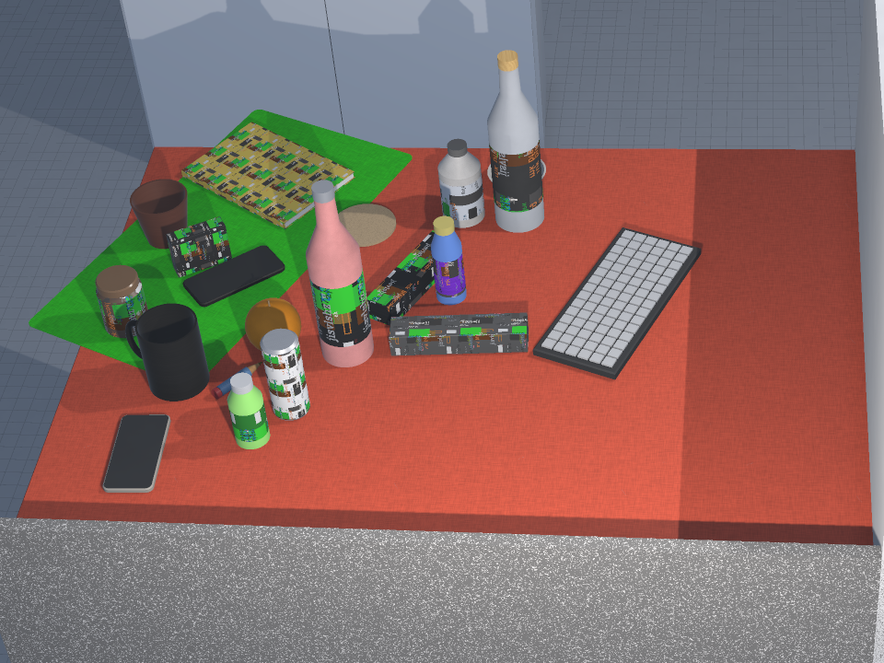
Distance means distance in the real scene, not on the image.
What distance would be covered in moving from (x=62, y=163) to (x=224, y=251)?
4.975ft

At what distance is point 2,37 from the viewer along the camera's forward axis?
493.7cm

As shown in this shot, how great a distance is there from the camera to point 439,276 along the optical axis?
2987mm

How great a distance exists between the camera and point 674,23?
15.522ft

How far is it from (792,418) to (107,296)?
1000 mm

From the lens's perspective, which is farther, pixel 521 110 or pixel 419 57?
pixel 419 57

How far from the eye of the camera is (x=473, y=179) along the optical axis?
3098 mm

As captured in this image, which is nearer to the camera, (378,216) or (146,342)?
(146,342)

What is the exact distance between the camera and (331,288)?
283.7 centimetres

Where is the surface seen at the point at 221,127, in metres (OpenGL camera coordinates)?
(-0.478, 0.442, -4.405)

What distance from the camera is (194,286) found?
10.128ft

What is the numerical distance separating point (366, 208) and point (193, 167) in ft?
1.024

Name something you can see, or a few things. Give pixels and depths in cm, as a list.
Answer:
- coaster [368, 223]: 317.2 cm
- marker [226, 385]: 290.9 cm

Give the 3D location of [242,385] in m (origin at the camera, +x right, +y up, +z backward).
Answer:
(-0.271, -0.073, -2.765)

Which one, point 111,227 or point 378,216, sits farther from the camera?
point 111,227

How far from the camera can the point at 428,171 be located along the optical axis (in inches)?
128.58

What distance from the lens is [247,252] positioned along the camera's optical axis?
10.293ft

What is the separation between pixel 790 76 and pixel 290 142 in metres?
1.598
